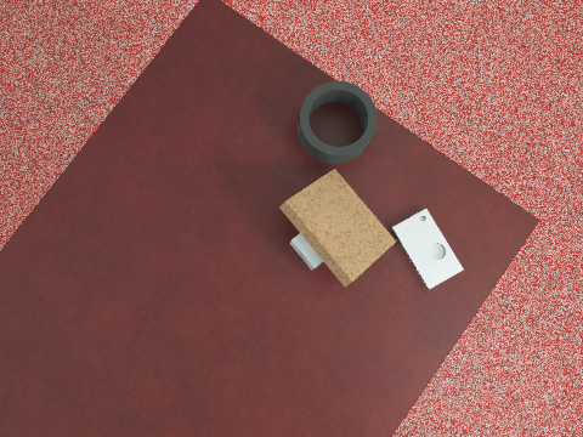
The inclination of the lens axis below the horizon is 82 degrees.
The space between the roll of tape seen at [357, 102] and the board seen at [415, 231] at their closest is 4 inches.
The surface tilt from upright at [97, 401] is 90 degrees.
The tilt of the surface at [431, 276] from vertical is 89 degrees.
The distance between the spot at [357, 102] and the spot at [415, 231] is 7 inches.
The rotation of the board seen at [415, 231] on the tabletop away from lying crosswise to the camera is 60 degrees.
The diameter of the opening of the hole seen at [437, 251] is 1 inch.
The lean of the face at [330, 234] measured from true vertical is 55 degrees.
